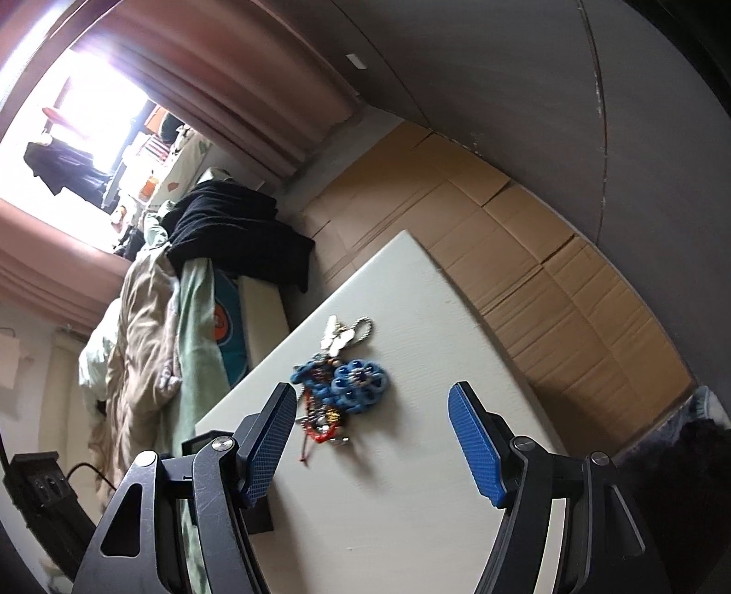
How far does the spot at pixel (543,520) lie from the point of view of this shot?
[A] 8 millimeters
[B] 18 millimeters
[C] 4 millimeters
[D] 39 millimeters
[D]
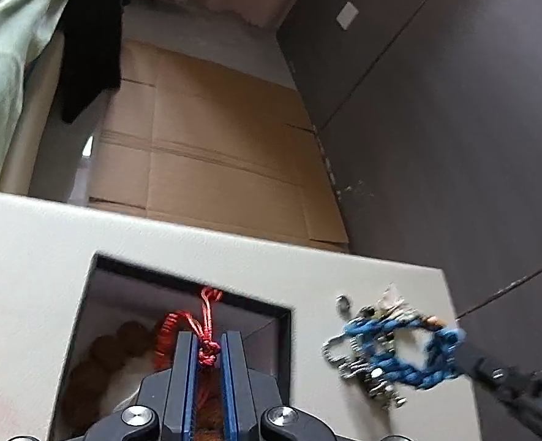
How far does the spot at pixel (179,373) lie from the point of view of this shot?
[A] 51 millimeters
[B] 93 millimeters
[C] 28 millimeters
[B]
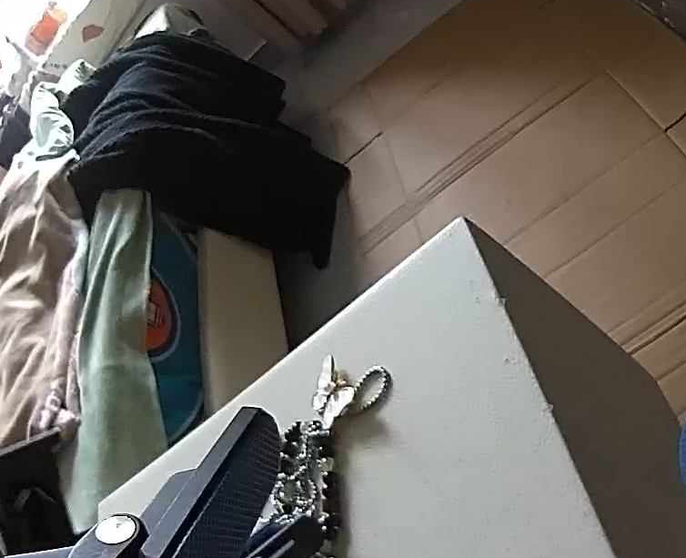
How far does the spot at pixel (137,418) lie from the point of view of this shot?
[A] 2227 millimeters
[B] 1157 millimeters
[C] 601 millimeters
[C]
